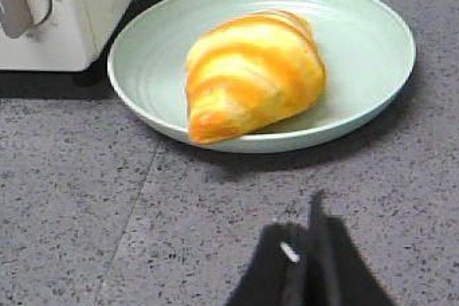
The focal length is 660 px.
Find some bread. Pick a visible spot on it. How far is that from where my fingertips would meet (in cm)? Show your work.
Where the fingertips would meet: pixel (309, 273), depth: about 11.7 cm
Bread: pixel (257, 70), depth: about 35.3 cm
Ahead = object depth - fingertip depth = 35.3 - 11.7 = 23.6 cm
Right of the fingertips: about -2.2 cm
Down from the fingertips: about -4.3 cm
Distance = sqrt(ahead^2 + right^2 + down^2) = sqrt(23.6^2 + (-2.2)^2 + (-4.3)^2) = 24.1 cm
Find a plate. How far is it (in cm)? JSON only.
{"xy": [364, 39], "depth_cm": 46.1}
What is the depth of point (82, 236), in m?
0.334
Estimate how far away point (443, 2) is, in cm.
52.7
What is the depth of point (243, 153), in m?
0.383
